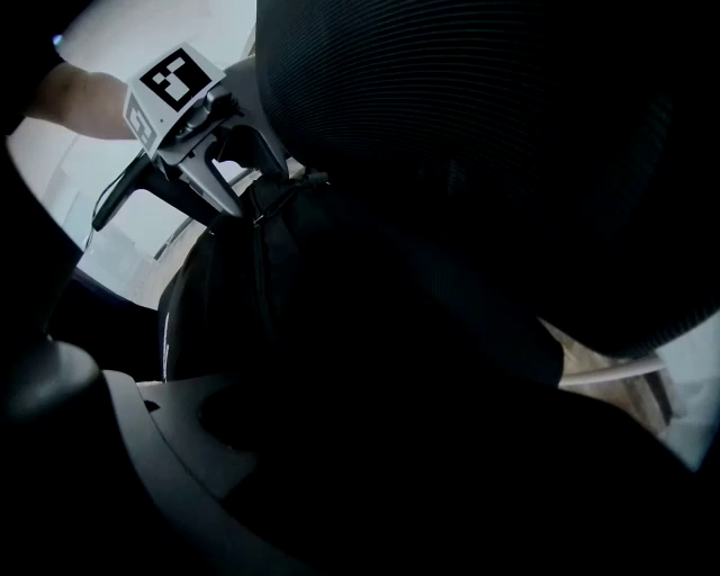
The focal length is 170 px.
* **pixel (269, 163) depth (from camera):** 7.1 inches
